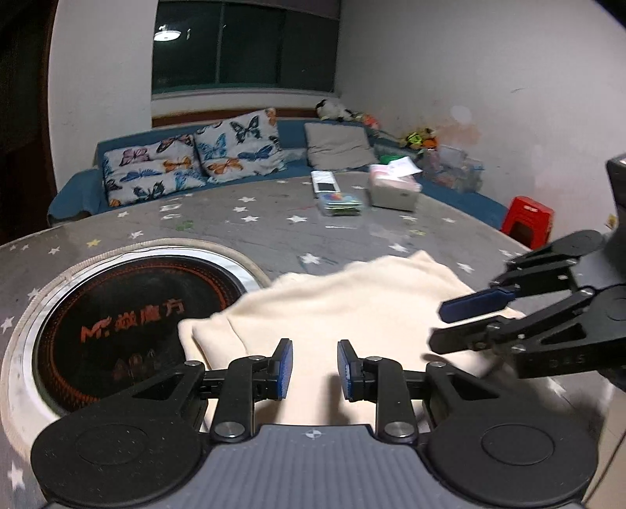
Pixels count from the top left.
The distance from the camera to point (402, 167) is 52.9 cm.
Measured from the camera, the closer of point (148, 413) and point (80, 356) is point (148, 413).
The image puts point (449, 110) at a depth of 195.2 cm.
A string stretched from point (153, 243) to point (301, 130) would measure 212.2 cm.
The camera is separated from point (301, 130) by 215.3 cm.
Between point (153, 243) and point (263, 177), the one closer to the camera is point (153, 243).
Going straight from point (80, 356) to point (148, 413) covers 21.9 cm.
